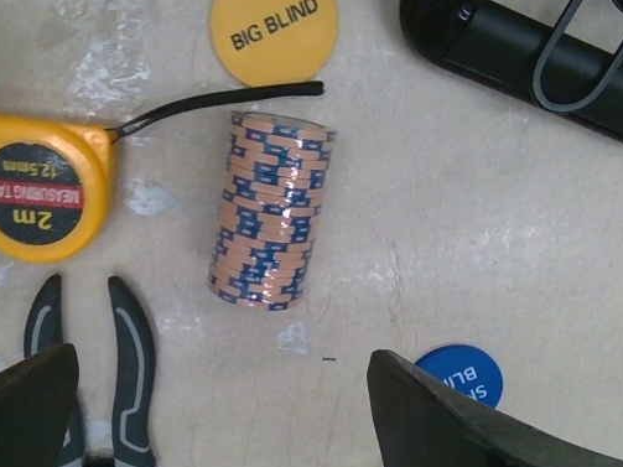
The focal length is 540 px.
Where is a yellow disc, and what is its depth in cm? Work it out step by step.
Position in the image: (275, 22)
Edges: (211, 28), (337, 28)
Apparent span = 337 - 211 = 126 px
True span ≈ 4.8 cm
Distance from the camera = focal length * true span / apparent span = 540 * 4.8 / 126 = 20.6 cm
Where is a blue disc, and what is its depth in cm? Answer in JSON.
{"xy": [458, 363], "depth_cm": 25.6}
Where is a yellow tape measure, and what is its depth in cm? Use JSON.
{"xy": [39, 175], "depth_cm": 20.2}
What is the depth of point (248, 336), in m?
0.252
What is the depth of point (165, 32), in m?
0.205
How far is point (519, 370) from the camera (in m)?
0.262
